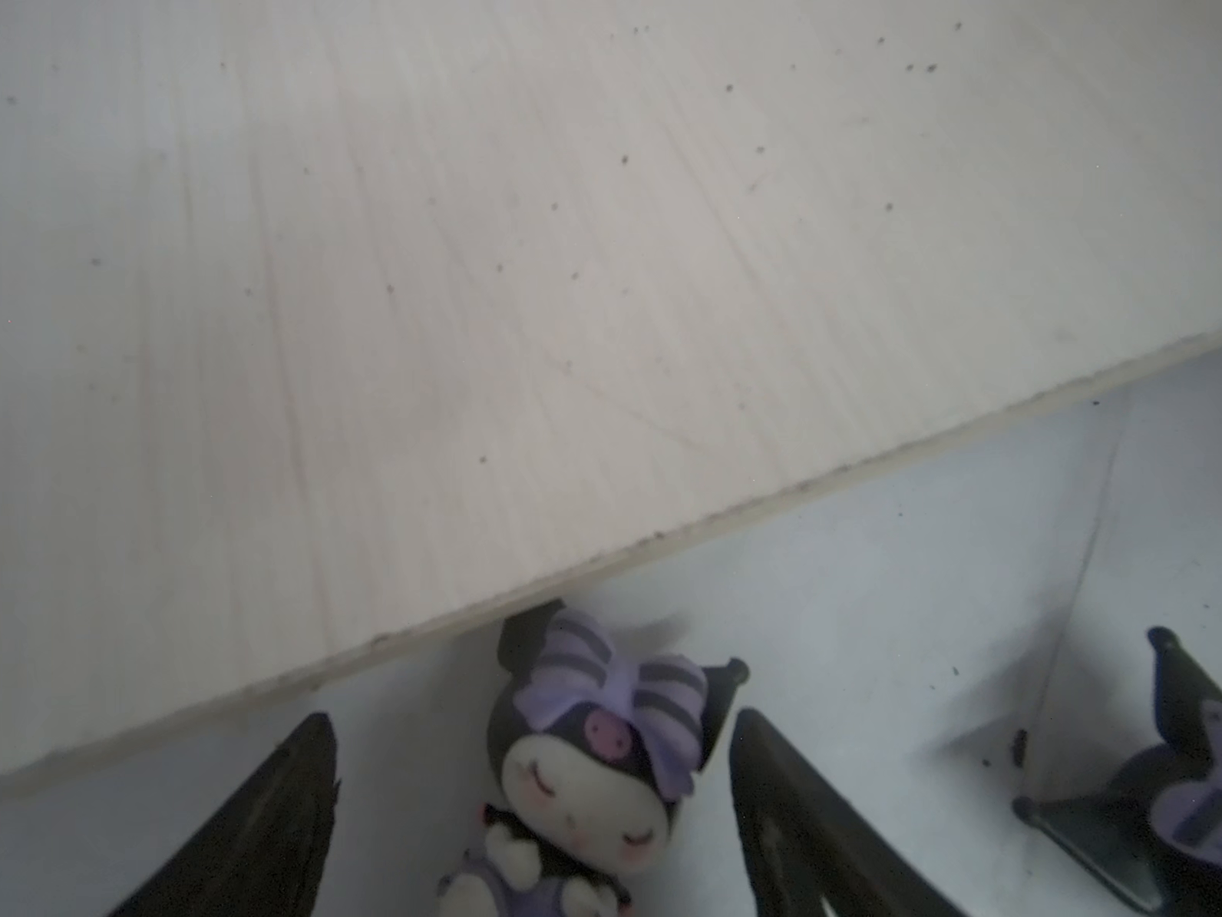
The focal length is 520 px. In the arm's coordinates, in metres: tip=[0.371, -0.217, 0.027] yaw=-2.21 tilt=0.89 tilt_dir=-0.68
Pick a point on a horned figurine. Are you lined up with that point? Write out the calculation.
Horned figurine: pixel (591, 766)
Going straight down, the gripper lands at: (530, 746)
Offset right in the image ≈ 0.009 m
Offset up in the image ≈ -0.002 m
Image right, in the arm's axes = (cos(yaw), sin(yaw)) = (cos(-2.21), sin(-2.21)) = (-0.597, -0.803)
Image up, in the arm's axes = (-sin(yaw), cos(yaw)) = (0.803, -0.597)
Move = offset right · image right + offset up · image up = 0.009 · (-0.597, -0.803) + (-0.002) · (0.803, -0.597) = (-0.007, -0.006) m
New position = tip + move = (0.371, -0.217) + (-0.007, -0.006) = (0.364, -0.223) m
Distance to move = √((-0.007)² + (-0.006)²) = 0.009 m
Lined up (within 0.02 m)? 0.009 < 0.02, so yes
